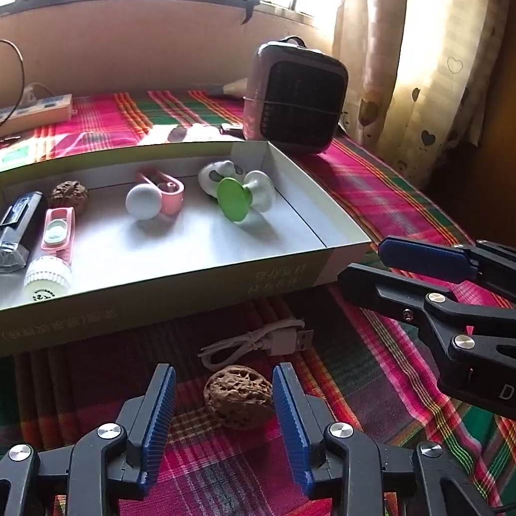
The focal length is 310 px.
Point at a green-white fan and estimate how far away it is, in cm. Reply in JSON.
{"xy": [241, 193], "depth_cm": 20.5}
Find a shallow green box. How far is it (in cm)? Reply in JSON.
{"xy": [144, 319], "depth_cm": 14.8}
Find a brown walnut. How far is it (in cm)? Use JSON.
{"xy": [237, 396], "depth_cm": 12.0}
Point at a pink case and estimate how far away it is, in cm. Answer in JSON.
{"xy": [58, 231], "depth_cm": 15.9}
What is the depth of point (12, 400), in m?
0.117
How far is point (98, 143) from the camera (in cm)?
28.8
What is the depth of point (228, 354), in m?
0.153
